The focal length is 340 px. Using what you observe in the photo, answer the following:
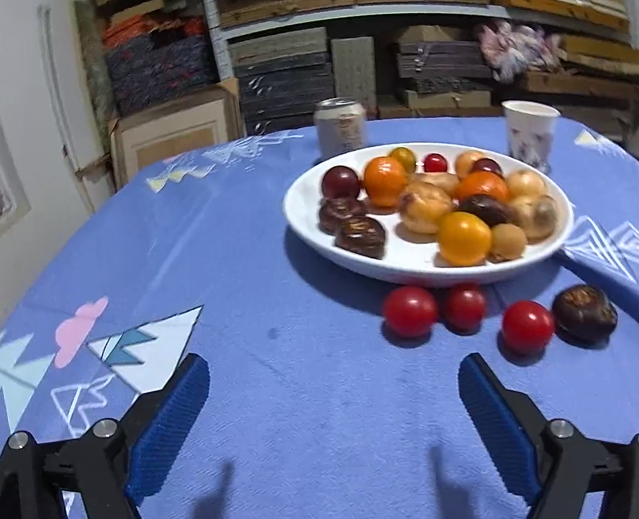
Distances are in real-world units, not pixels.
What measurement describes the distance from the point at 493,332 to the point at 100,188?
1645 millimetres

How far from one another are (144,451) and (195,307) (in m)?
0.199

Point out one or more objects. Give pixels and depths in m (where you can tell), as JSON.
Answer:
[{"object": "paper cup", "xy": [529, 134], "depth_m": 0.332}, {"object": "white oval dish", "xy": [305, 212]}, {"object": "drink can", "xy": [339, 124], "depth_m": 0.399}, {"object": "blue-clothed desk", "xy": [282, 374], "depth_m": 0.193}]

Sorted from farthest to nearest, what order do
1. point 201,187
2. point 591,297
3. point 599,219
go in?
point 201,187
point 599,219
point 591,297

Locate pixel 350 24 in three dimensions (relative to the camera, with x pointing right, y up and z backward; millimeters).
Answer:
(116, 951, -1148)

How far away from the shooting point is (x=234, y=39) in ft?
3.829

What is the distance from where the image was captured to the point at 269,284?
265 millimetres

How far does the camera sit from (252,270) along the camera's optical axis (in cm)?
28.3

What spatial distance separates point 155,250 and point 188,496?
0.269m

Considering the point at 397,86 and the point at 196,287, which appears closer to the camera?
the point at 196,287

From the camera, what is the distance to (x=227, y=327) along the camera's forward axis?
23.2cm

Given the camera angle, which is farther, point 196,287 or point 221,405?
point 196,287

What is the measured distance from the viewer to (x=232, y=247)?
0.319m

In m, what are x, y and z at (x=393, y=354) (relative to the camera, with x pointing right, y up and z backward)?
(0.043, -0.055, -0.192)

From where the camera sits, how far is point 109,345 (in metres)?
0.233

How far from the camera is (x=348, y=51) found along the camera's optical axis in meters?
1.175

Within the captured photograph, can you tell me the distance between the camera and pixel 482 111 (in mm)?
1206

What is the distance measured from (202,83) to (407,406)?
1514mm
